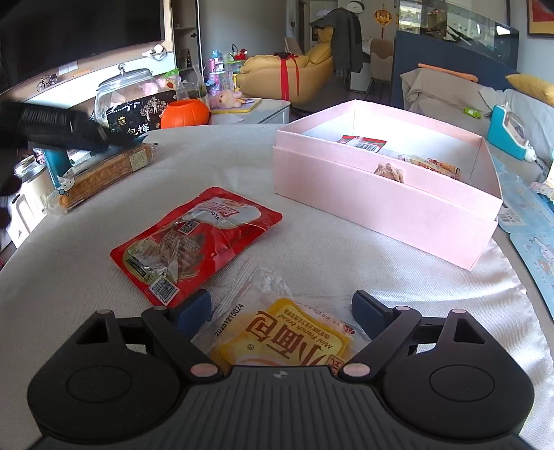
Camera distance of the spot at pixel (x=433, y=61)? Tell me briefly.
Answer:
Maybe 1210mm.
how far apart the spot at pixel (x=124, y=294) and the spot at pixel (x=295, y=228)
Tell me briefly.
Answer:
About 147mm.
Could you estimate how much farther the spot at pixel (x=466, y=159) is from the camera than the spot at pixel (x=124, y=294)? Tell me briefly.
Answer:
100mm, approximately.
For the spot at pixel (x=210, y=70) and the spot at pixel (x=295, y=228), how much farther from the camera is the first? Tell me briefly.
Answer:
Roughly 2474mm.
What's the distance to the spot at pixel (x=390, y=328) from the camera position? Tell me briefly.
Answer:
The spot at pixel (x=390, y=328) sits about 75mm away.
